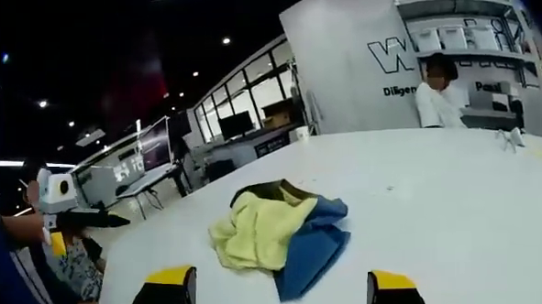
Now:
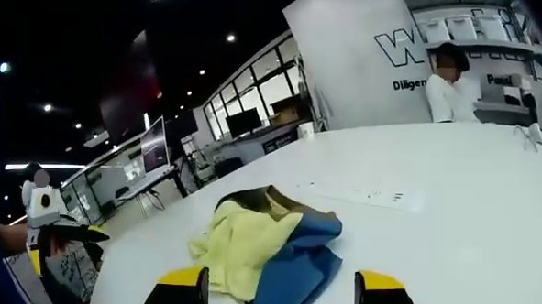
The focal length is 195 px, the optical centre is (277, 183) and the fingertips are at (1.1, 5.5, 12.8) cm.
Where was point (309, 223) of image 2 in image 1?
[323, 206]
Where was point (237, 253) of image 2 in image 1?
[264, 232]
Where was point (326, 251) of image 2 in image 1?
[336, 229]
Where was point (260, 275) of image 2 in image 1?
[288, 247]
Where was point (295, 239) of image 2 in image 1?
[312, 219]
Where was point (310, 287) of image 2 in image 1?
[328, 254]
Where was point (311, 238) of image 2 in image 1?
[324, 218]
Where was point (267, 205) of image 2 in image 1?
[280, 196]
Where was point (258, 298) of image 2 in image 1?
[288, 265]
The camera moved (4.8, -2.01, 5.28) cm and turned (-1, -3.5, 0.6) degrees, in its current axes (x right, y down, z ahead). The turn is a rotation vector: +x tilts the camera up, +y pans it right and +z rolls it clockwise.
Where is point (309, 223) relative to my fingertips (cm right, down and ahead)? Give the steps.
In image 1: (323, 206)
Lens distortion: small
Without the rotation = (323, 206) rotated by (1, 3.5, -0.6) degrees = (336, 202)
Disparity in x = 336 - 309 = 27 px
Pixels from centre = 336 - 277 = 59 px
Depth = (focal length * move right - pixels from centre * move ahead) / disparity = (195 * 4.8 - 59 * 5.28) / 27 = (936 - 311.52) / 27 = 624.48 / 27 = 23.1 cm
Right of the camera ~ 4.0 cm
Down from the camera ~ 4.8 cm
From the fingertips = (right, down, depth) - fingertips = (4.0, 4.8, 23.1) - (1.1, 5.5, 12.8) = (2.9, -0.7, 10.3) cm
Between the fingers? no
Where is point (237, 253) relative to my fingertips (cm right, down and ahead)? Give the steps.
In image 1: (264, 232)
Lens distortion: small
Without the rotation = (264, 232) rotated by (1, 3.5, -0.6) degrees = (276, 228)
Disparity in x = 276 - 237 = 39 px
Pixels from centre = 276 - 277 = -1 px
Depth = (focal length * move right - pixels from centre * move ahead) / disparity = (195 * 4.8 - (-1) * 5.28) / 39 = (936 - (-5.28)) / 39 = 941.28 / 39 = 24.1 cm
Right of the camera ~ -5.2 cm
Down from the camera ~ 9.2 cm
From the fingertips = (right, down, depth) - fingertips = (-5.2, 9.2, 24.1) - (1.1, 5.5, 12.8) = (-6.3, 3.7, 11.3) cm
Between the fingers? no
